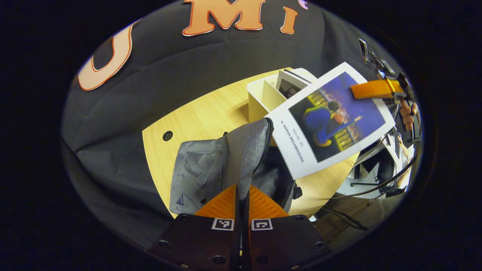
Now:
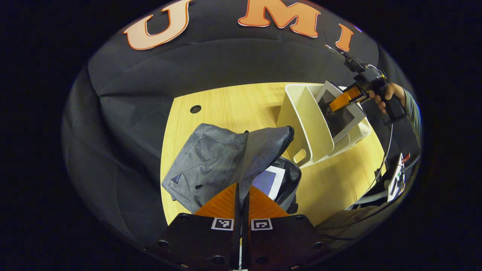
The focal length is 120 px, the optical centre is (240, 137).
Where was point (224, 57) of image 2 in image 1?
[176, 74]
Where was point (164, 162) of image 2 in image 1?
[162, 195]
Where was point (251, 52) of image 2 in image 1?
[200, 61]
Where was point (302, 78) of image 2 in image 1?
[256, 71]
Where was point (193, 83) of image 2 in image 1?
[155, 109]
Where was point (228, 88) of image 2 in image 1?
[189, 104]
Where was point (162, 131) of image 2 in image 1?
[146, 166]
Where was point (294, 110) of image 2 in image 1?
[261, 105]
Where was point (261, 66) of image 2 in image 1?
[214, 72]
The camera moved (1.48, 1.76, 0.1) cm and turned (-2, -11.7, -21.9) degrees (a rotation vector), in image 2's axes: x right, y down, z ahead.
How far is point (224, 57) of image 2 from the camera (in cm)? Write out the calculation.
Match in image 1: (176, 74)
Lens distortion: too large to triangulate
Depth: about 39.4 cm
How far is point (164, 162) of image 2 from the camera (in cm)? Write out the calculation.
Match in image 1: (162, 195)
Lens distortion: too large to triangulate
Depth: about 40.5 cm
